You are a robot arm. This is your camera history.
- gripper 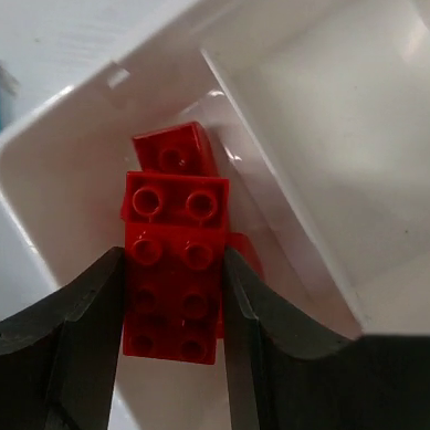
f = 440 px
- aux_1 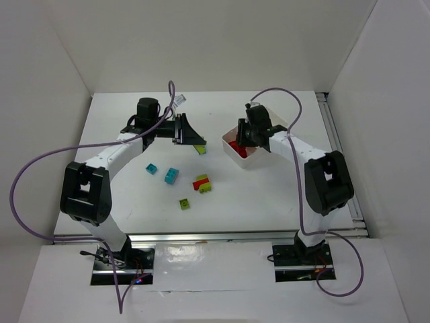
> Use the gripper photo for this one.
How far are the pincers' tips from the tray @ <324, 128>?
About 4.2 in.
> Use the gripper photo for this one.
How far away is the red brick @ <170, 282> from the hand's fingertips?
About 0.5 in.
